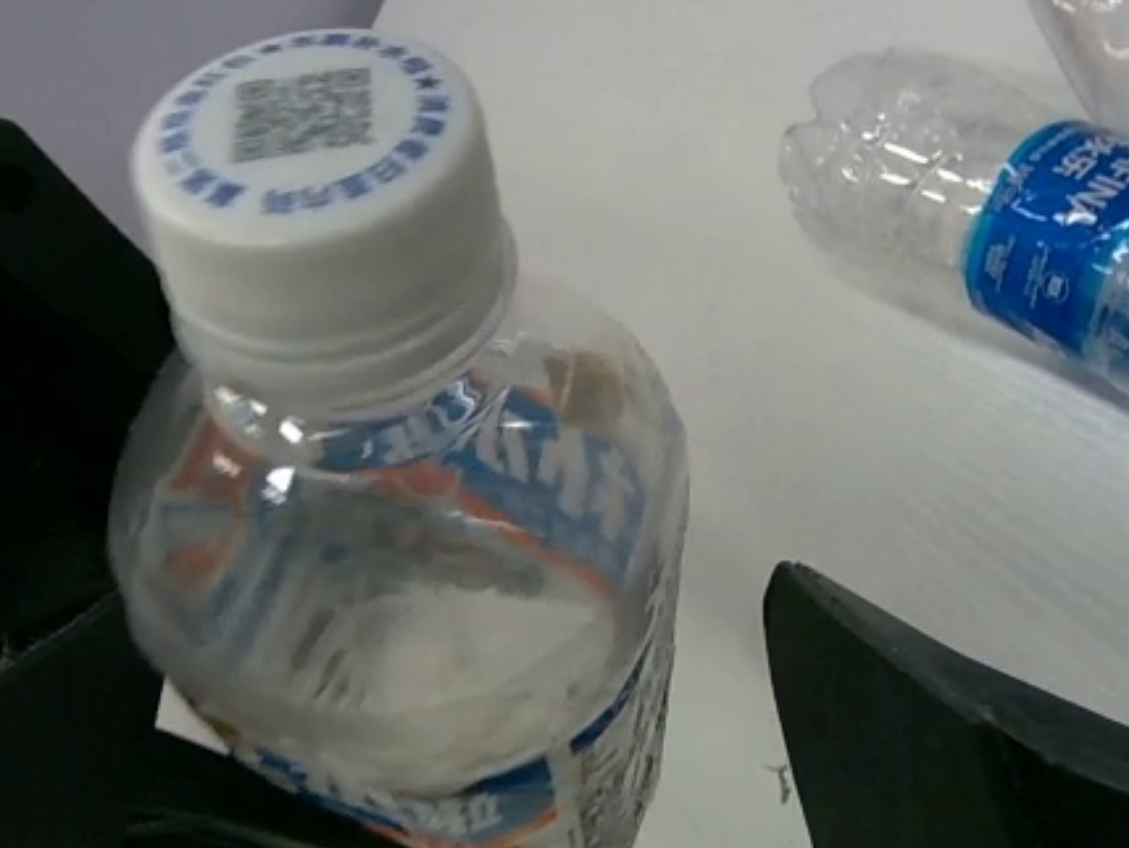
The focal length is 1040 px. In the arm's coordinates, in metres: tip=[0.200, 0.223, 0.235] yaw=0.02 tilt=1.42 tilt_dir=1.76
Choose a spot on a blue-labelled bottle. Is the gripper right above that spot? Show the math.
Blue-labelled bottle: pixel (1090, 248)
Spot straight below the gripper: (1085, 759)
Offset right in the picture ≈ 0.054 m
Offset up in the picture ≈ 0.101 m
Picture right, in the arm's axes = (cos(yaw), sin(yaw)) = (cos(0.02), sin(0.02)) = (1.000, 0.020)
Picture up, in the arm's axes = (-sin(yaw), cos(yaw)) = (-0.020, 1.000)
Move = offset right × picture right + offset up × picture up = 0.054 × (1.000, 0.020) + 0.101 × (-0.020, 1.000) = (0.052, 0.102) m
New position = tip + move = (0.200, 0.223) + (0.052, 0.102) = (0.252, 0.325) m
Length of the move = √(0.052² + 0.102²) = 0.114 m
Lined up (within 0.02 m)? 0.114 ≥ 0.02, so no
